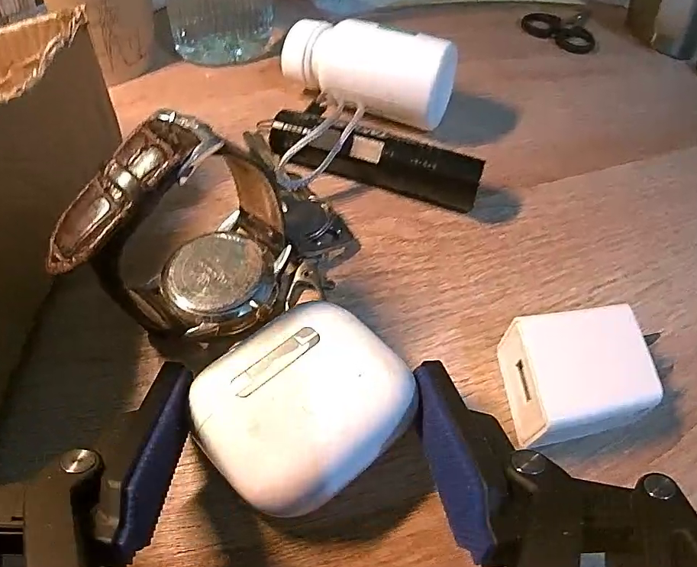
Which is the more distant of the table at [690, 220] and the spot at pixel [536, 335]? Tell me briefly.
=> That's the table at [690, 220].
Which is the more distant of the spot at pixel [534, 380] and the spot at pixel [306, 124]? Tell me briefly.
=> That's the spot at pixel [306, 124].
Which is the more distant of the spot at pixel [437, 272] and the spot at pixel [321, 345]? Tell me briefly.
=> That's the spot at pixel [437, 272].
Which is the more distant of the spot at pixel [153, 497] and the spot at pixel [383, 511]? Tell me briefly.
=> That's the spot at pixel [383, 511].
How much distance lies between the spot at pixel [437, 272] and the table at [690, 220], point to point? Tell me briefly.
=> Looks like 13.9 cm.
